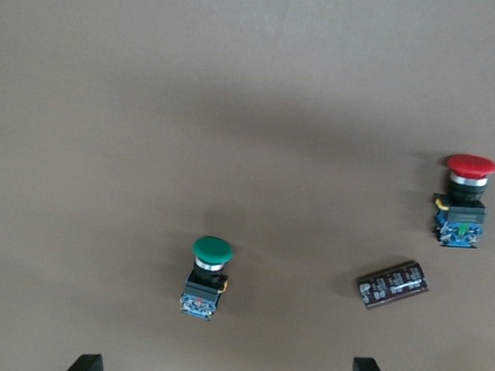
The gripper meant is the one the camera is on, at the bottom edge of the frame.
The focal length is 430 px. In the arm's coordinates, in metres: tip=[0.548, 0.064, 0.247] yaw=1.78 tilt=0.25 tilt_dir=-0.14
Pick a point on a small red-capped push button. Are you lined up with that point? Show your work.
Small red-capped push button: at (470, 167)
Going straight down, the gripper lands at: (268, 186)
Error right in the image: about 0.170 m
Error up in the image: about 0.025 m
Image right, in the arm's axes = (cos(yaw), sin(yaw)) = (cos(1.78), sin(1.78)) = (-0.208, 0.978)
Image up, in the arm's axes = (-sin(yaw), cos(yaw)) = (-0.978, -0.208)
Move = error right * image right + error up * image up = 0.170 * (-0.208, 0.978) + 0.025 * (-0.978, -0.208) = (-0.060, 0.161) m
New position = tip + move = (0.548, 0.064) + (-0.060, 0.161) = (0.488, 0.225) m
Distance to move = sqrt((-0.060)^2 + 0.161^2) = 0.172 m
Lined up (within 0.02 m)? 0.172 >= 0.02, so no
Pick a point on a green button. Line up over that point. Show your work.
Green button: at (215, 251)
Going straight down, the gripper lands at: (268, 186)
Error right in the image: about -0.049 m
Error up in the image: about -0.057 m
Image right, in the arm's axes = (cos(yaw), sin(yaw)) = (cos(1.78), sin(1.78)) = (-0.208, 0.978)
Image up, in the arm's axes = (-sin(yaw), cos(yaw)) = (-0.978, -0.208)
Move = error right * image right + error up * image up = -0.049 * (-0.208, 0.978) + (-0.057) * (-0.978, -0.208) = (0.066, -0.036) m
New position = tip + move = (0.548, 0.064) + (0.066, -0.036) = (0.614, 0.028) m
Distance to move = sqrt(0.066^2 + (-0.036)^2) = 0.075 m
Lined up already (within 0.02 m)? 0.075 >= 0.02, so no
